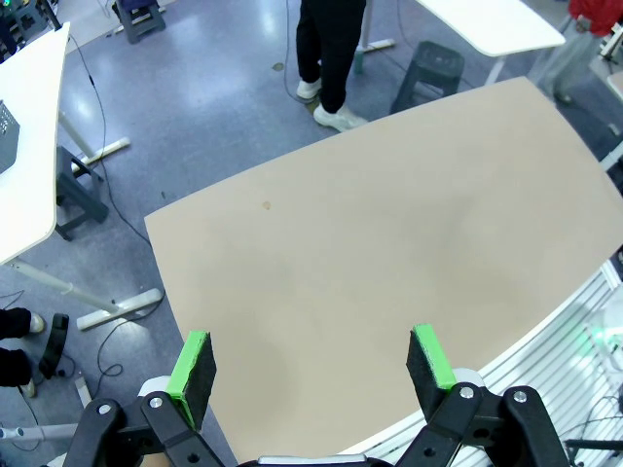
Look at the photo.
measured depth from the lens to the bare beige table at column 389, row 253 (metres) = 0.69
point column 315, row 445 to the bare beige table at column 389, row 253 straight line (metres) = 0.39
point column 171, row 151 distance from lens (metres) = 1.89
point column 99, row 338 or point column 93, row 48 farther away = point column 93, row 48
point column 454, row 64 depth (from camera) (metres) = 1.57
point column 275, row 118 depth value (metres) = 1.96
